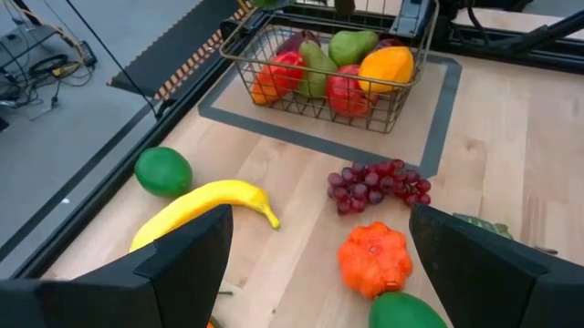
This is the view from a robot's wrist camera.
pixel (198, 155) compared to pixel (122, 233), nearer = Pixel (122, 233).
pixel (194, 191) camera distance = 39.3 cm.
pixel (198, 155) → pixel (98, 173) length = 143.2 cm.
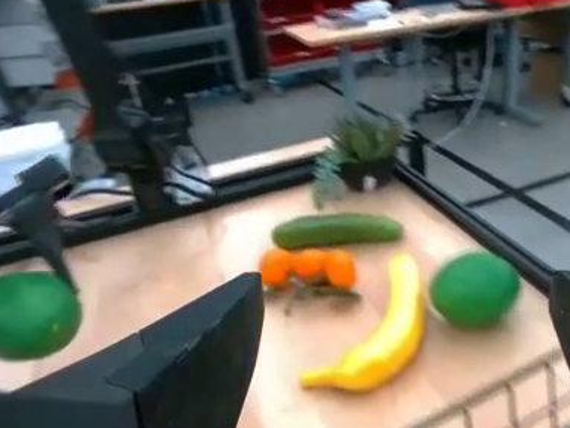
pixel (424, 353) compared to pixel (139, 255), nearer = Pixel (424, 353).
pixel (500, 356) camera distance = 40.2 cm.
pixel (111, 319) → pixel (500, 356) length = 41.1 cm.
